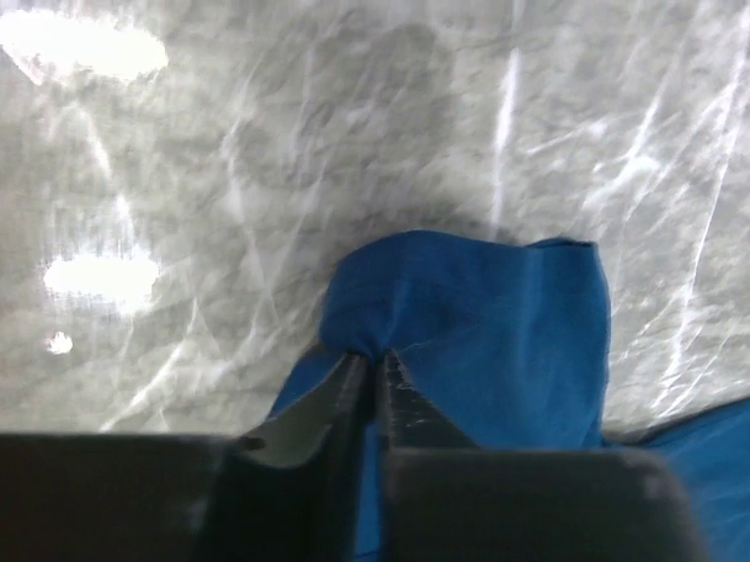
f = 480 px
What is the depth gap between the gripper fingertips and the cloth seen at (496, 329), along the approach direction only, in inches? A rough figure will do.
Around 1 in to go.
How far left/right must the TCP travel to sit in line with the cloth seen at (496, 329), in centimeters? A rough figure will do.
Roughly 4 cm right for the cloth seen at (496, 329).
